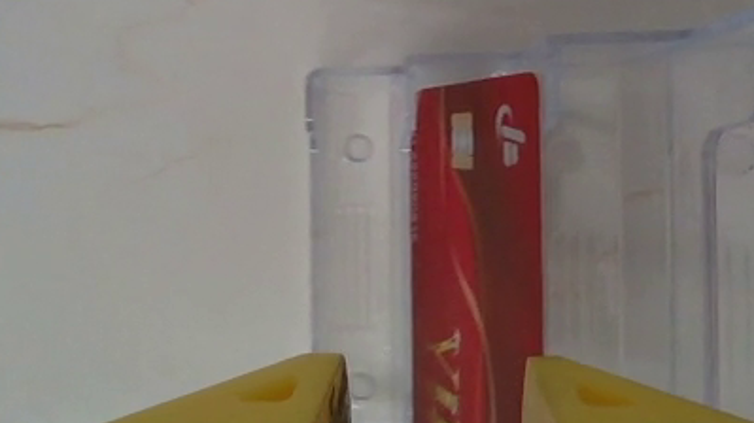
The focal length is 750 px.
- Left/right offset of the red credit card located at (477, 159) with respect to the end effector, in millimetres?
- Maybe 8 mm to the right.
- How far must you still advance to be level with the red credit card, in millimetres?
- 53 mm ahead.
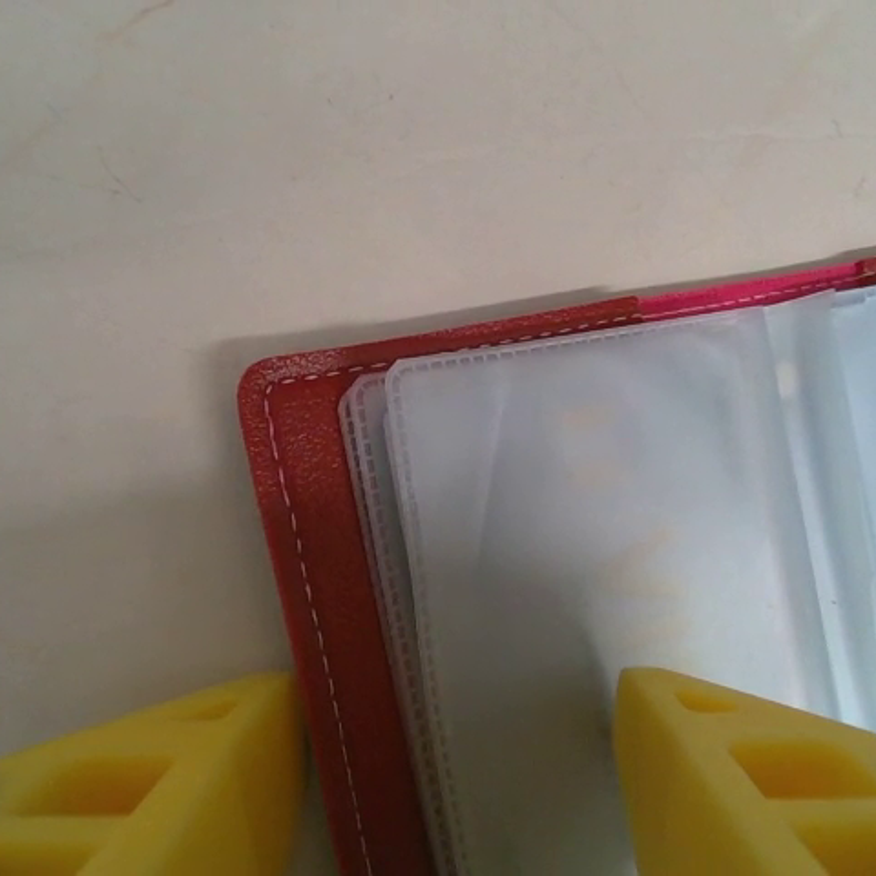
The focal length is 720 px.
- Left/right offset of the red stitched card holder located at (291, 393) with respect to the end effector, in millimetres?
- Maybe 21 mm to the left.
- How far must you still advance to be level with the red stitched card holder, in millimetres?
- 16 mm ahead.
